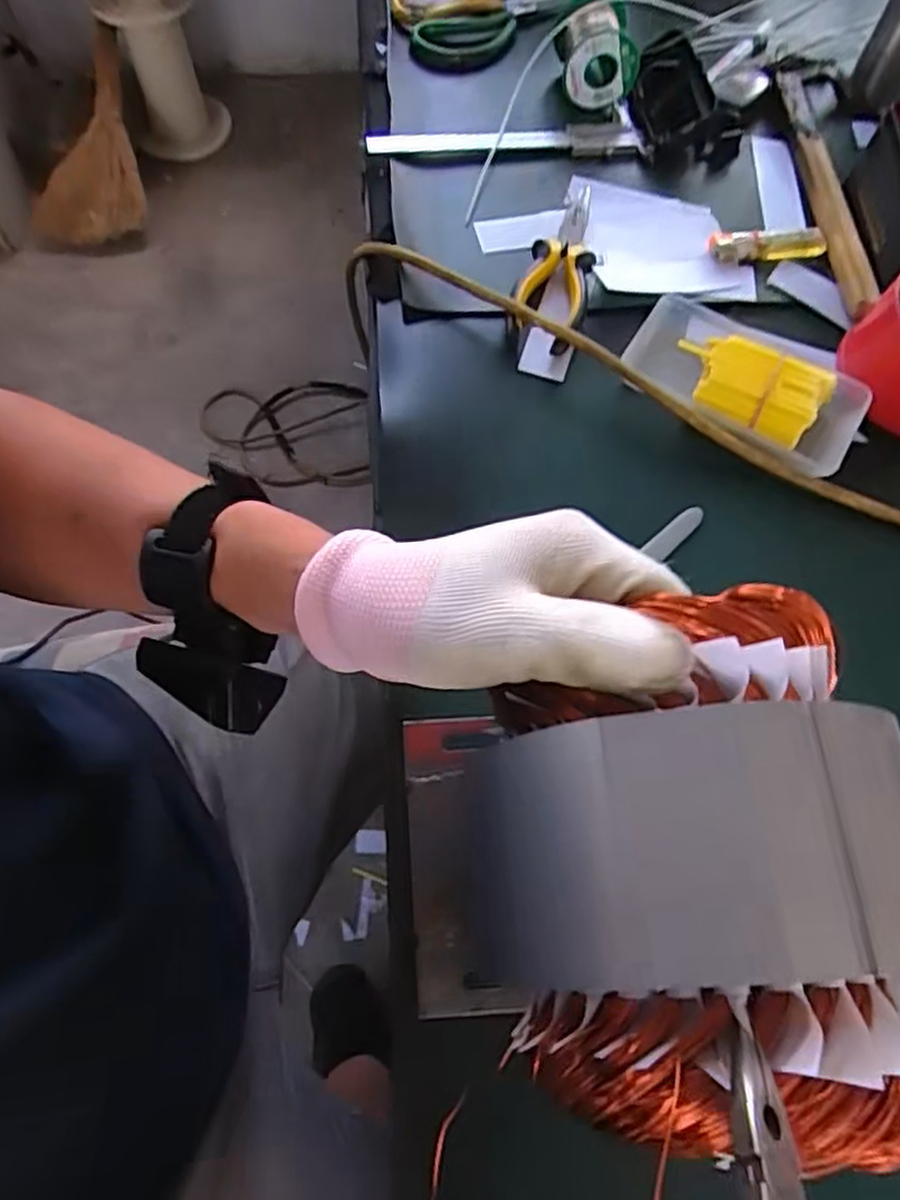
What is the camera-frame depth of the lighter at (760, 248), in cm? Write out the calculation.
Edge pixels: (708, 249), (825, 244)
Physical size across the view ~ 8.8 cm
Size in the image = sqrt((825 - 708)**2 + (249 - 244)**2) = 117 px
Focal length ~ 730 px
Depth = focal length * physical size / size in the image = 730 * 8.8 / 117 = 54.9 cm
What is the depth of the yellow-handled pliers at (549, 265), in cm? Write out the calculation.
Edge pixels: (588, 187), (551, 355)
Physical size across the view ~ 12.5 cm
Size in the image = sqrt((588 - 551)**2 + (355 - 187)**2) = 172 px
Depth = focal length * physical size / size in the image = 730 * 12.5 / 172 = 53.1 cm
